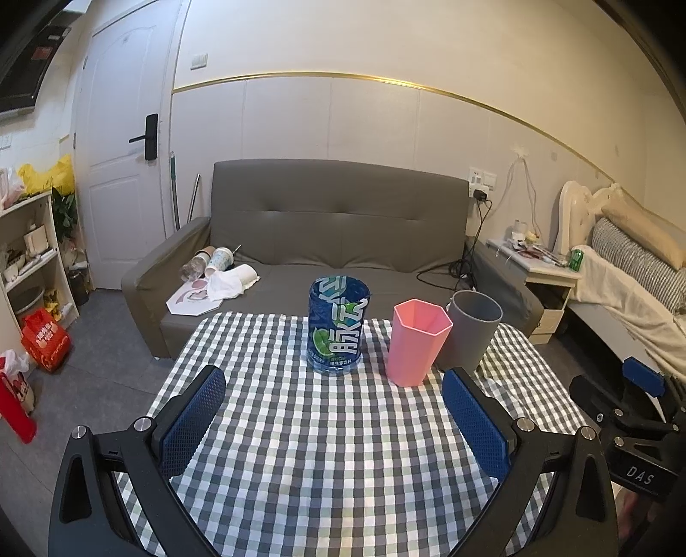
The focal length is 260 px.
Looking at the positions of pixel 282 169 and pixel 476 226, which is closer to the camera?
pixel 282 169

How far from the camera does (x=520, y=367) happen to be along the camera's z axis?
1.088ft

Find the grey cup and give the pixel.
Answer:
(472,332)

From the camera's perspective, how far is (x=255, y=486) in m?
0.181

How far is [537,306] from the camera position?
683 millimetres

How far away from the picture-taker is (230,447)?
0.701 feet

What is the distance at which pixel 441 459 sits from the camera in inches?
8.38

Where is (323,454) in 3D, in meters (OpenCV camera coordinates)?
(-0.009, 0.157, 0.222)

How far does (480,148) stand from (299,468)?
1.404 meters

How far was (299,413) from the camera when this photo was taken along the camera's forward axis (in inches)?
10.45

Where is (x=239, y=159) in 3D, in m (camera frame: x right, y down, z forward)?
(-0.428, -0.612, 1.040)

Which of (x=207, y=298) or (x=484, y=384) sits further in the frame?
(x=207, y=298)

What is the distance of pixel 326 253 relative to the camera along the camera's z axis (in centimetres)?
110.5

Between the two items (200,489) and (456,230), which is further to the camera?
(456,230)

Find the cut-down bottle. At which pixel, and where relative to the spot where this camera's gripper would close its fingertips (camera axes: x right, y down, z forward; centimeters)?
(338,325), offset (0.7, 0.0, 14.7)

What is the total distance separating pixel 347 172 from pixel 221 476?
3.494ft

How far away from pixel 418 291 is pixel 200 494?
0.941 m

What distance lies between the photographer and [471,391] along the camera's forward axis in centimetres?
8.6

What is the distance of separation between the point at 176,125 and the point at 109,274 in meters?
1.073

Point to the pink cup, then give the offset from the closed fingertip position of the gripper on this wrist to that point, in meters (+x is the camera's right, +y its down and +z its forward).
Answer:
(416,342), offset (0.088, 0.018, 0.135)

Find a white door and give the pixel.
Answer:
(119, 162)
